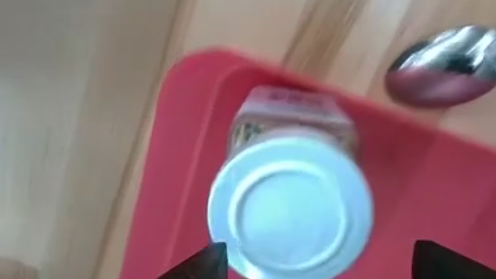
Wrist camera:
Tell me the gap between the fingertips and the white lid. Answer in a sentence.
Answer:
Right now, the white lid is 15 mm from the gripper tips.
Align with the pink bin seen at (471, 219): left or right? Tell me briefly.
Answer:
Measured against the claw, the pink bin lies right.
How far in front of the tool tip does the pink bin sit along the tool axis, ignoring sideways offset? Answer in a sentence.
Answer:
In the pointing direction, the distance still to close between the jaws and the pink bin is 112 mm.
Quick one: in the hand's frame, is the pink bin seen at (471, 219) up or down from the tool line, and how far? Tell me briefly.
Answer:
It's 40 mm down in the gripper's frame.
